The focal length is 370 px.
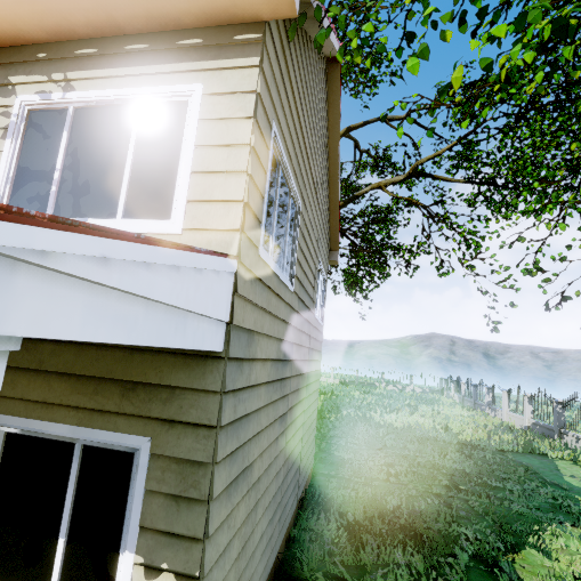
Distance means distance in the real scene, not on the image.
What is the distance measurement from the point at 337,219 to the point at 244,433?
796 centimetres

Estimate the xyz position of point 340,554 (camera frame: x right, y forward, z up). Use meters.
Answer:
(0.83, 6.16, -4.43)

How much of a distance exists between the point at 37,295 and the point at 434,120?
244 inches

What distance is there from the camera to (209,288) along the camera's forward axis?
93.3 inches

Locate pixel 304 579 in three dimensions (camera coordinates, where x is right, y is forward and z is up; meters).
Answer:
(0.19, 5.35, -4.23)

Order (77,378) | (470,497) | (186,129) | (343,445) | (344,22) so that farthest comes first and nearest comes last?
(343,445) → (470,497) → (344,22) → (186,129) → (77,378)

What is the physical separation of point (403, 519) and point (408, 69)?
310 inches

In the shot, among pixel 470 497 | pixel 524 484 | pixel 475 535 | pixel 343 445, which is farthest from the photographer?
pixel 343 445

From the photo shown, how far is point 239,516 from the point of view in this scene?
3.27m

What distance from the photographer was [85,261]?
127 centimetres

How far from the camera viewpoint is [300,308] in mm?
6147

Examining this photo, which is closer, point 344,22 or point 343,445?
point 344,22

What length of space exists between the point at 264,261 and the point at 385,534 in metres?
5.96

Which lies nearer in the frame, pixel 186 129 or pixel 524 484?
pixel 186 129

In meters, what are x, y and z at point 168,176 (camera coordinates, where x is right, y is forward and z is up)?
(-1.08, 3.18, 1.00)

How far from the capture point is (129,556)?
2.57 m

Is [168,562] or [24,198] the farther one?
[24,198]

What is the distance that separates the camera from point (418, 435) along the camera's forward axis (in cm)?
1700

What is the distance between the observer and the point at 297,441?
6.62m

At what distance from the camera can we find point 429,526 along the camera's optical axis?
24.9ft

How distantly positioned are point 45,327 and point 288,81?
4.09 meters

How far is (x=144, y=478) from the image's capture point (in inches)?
105

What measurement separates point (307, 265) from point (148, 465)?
15.1 feet
